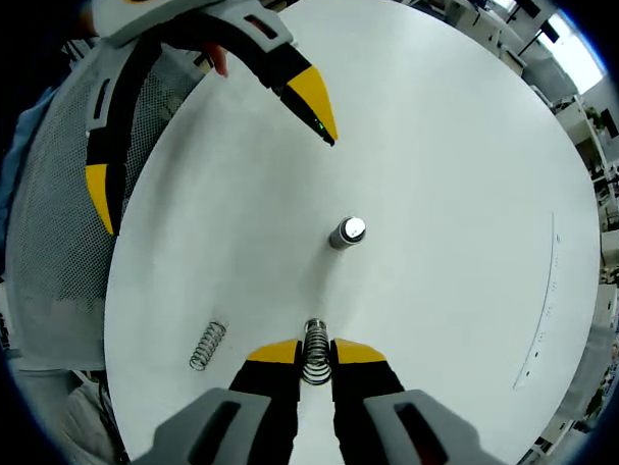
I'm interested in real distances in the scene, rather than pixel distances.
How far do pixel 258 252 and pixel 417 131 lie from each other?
20.1 cm

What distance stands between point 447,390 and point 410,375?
0.209 feet

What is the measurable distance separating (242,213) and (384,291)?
137 mm

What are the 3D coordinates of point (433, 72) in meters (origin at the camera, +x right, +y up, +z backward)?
(0.178, 0.237, -0.211)

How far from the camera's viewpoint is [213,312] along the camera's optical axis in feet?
0.538

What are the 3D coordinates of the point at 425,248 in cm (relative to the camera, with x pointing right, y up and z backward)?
(10.4, -1.4, -17.4)

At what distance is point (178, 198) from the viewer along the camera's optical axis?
178mm

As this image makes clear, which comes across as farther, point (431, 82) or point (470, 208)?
point (431, 82)

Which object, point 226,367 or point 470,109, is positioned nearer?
point 226,367

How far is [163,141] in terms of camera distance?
0.188m

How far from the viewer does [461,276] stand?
170mm

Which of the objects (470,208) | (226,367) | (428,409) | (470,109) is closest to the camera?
(428,409)

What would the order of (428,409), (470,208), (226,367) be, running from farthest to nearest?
(470,208) → (226,367) → (428,409)

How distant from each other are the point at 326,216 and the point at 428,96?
0.691ft

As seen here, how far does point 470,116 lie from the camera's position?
0.656 ft

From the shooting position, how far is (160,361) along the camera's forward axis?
0.154 meters

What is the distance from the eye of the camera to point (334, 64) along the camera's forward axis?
0.205 meters

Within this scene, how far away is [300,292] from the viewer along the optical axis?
0.550ft

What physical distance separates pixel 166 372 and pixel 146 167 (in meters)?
0.222

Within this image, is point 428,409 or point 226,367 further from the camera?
point 226,367

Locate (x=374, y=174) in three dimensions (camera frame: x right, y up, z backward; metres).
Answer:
(0.058, 0.052, -0.183)

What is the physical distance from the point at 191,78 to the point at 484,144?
1.299 ft

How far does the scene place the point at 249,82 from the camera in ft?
0.654
